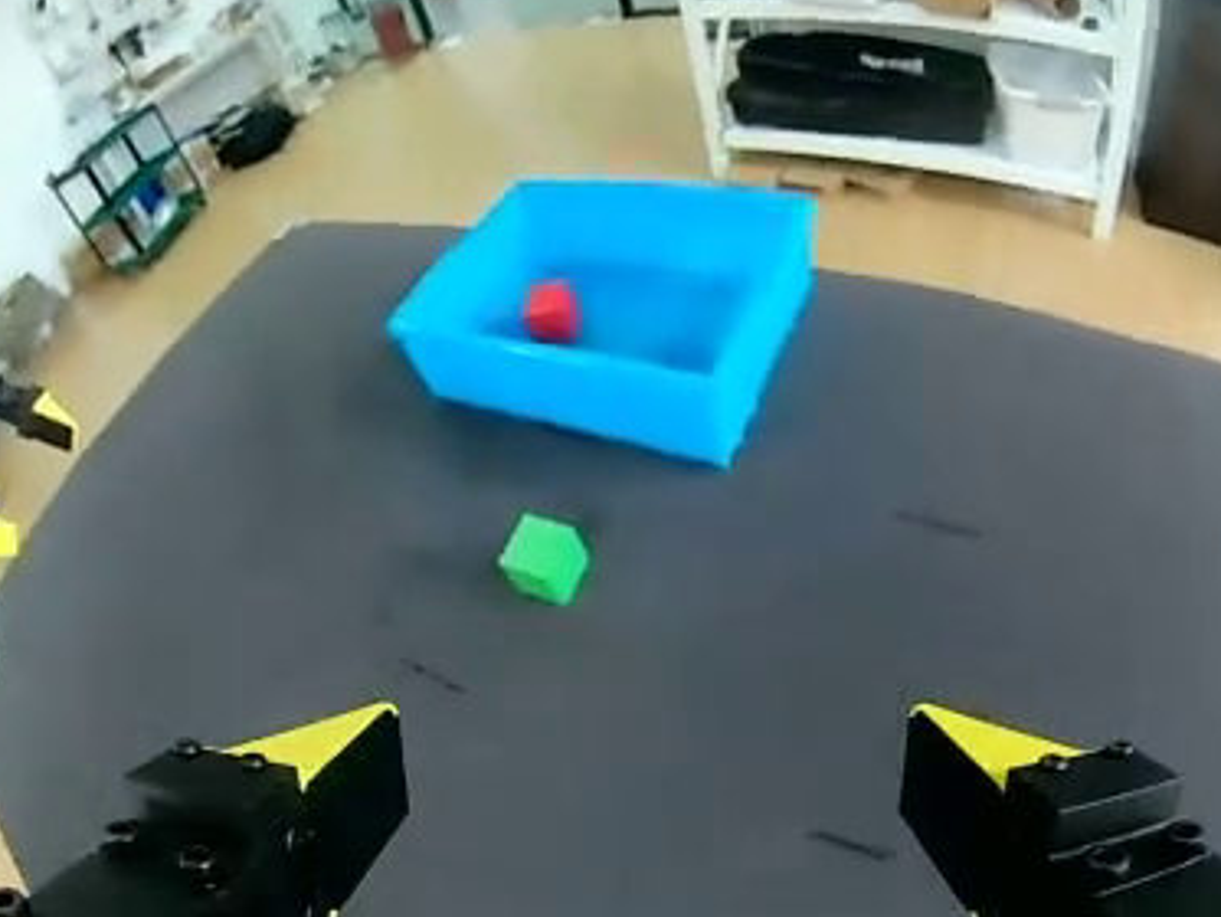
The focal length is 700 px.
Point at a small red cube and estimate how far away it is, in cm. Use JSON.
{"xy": [551, 302], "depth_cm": 44.3}
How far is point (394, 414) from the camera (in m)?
0.458
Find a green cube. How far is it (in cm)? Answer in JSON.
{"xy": [541, 558], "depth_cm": 33.2}
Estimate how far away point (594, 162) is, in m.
2.081
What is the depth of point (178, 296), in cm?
231.0
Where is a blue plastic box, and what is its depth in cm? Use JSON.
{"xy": [689, 273], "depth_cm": 47.6}
